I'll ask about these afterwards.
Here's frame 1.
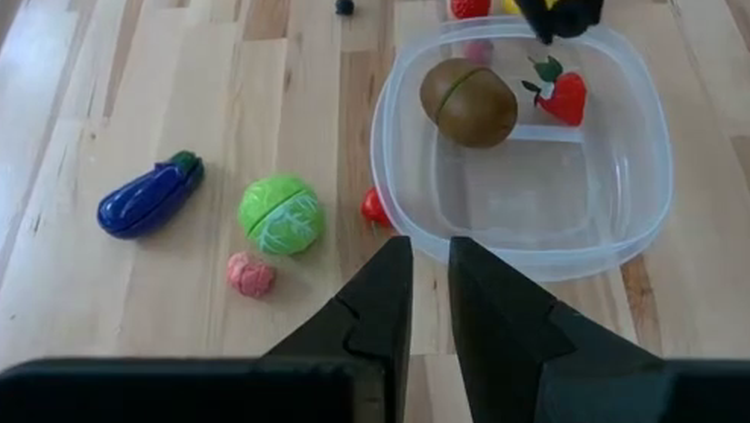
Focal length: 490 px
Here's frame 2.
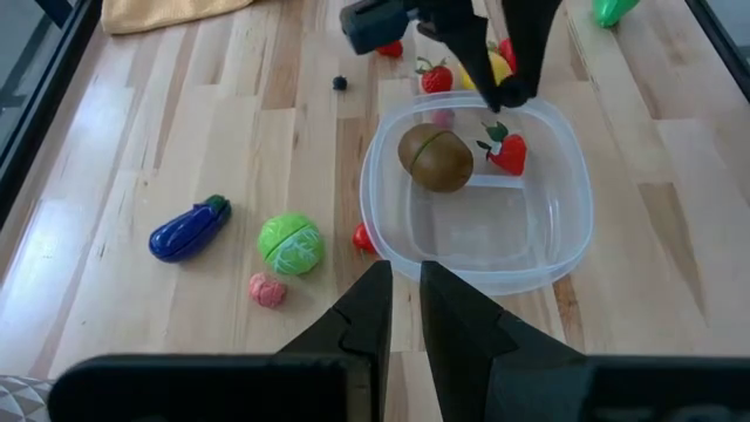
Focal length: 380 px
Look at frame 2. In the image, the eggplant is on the left.
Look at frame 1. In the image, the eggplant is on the left.
